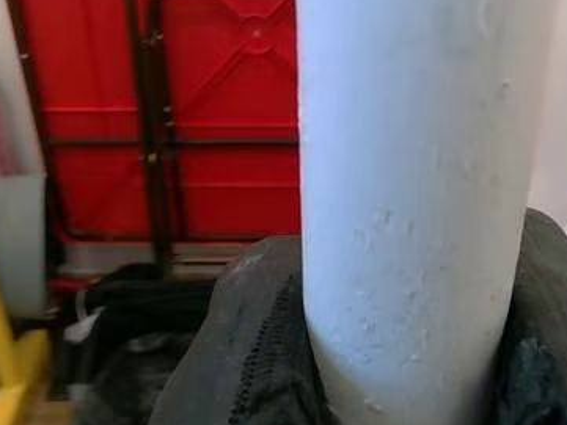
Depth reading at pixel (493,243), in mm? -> ~61 mm
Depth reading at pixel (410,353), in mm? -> ~65 mm
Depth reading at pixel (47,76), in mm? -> ~1078 mm
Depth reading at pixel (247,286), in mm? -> ~74 mm
